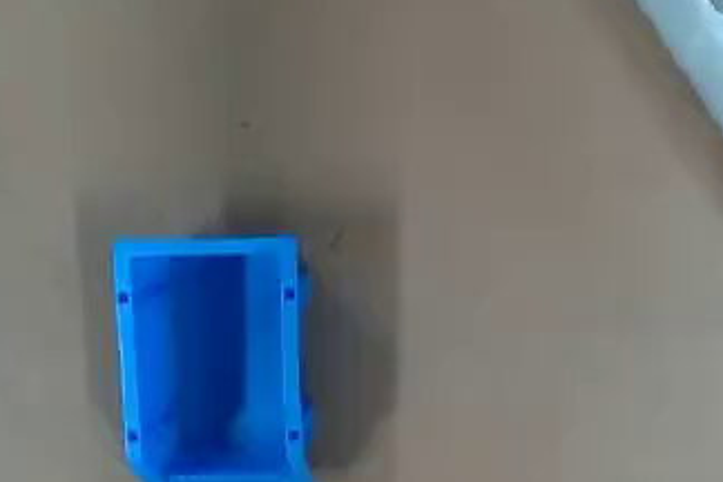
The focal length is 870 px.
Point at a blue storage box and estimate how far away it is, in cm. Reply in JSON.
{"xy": [208, 309], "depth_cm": 60.7}
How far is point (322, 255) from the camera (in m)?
0.600
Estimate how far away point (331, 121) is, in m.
0.586
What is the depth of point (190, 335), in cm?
61.1
